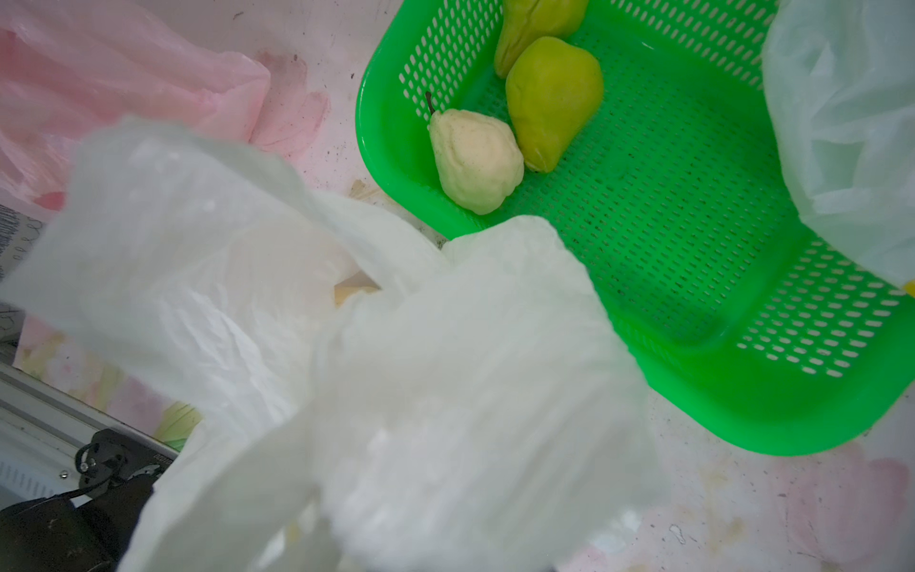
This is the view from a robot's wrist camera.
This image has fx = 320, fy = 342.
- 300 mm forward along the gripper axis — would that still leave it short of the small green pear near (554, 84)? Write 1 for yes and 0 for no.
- 0
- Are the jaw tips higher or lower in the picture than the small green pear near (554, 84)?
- Lower.
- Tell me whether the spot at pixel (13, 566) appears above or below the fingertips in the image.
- Below.
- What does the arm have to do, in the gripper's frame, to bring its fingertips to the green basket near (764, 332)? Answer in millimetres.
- 243 mm right / 59 mm down / 147 mm forward.
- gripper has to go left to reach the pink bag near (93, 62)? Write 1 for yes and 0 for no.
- 1
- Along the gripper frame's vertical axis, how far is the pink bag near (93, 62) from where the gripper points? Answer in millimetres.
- 114 mm up.
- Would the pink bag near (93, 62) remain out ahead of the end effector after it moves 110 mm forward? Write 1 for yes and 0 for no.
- 1
